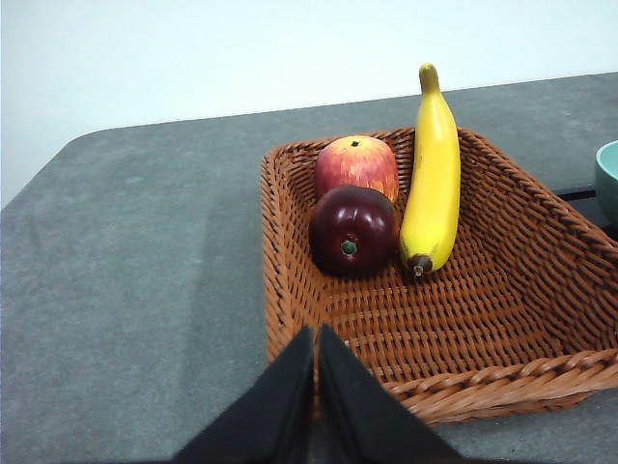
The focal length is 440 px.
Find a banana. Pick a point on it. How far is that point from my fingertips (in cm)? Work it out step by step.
Where the fingertips would meet: at (319, 338), depth: about 12.3 cm
Banana: at (428, 231), depth: about 29.2 cm
Ahead = object depth - fingertip depth = 29.2 - 12.3 = 16.9 cm
Right of the fingertips: about 7.4 cm
Down from the fingertips: about -3.0 cm
Straight-line distance = sqrt(ahead^2 + right^2 + down^2) = sqrt(16.9^2 + 7.4^2 + (-3.0)^2) = 18.7 cm
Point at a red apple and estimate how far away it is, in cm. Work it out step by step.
Position in the image: (354, 159)
Edge pixels: (316, 165), (397, 170)
Size in the image = sqrt((397 - 316)^2 + (170 - 165)^2) = 81 px
Physical size: about 6.5 cm
Depth = focal length * physical size / size in the image = 440 * 6.5 / 81 = 35.3 cm
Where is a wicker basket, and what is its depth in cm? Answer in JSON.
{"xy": [507, 331], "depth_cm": 26.5}
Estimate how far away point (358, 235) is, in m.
0.29
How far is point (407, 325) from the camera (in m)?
0.27
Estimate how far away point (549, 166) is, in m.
0.45
